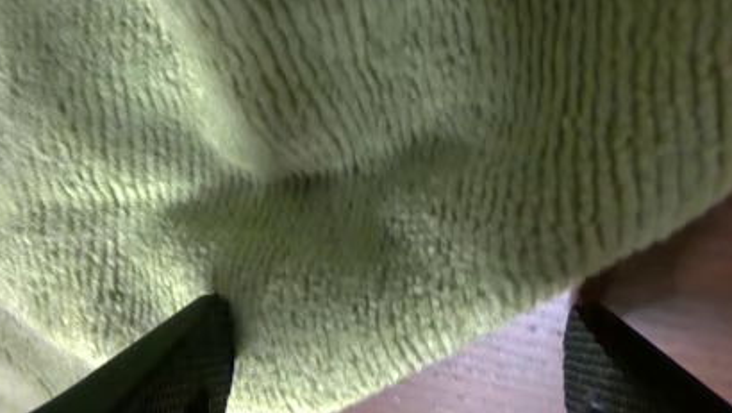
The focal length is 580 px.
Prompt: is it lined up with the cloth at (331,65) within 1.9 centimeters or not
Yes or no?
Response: No.

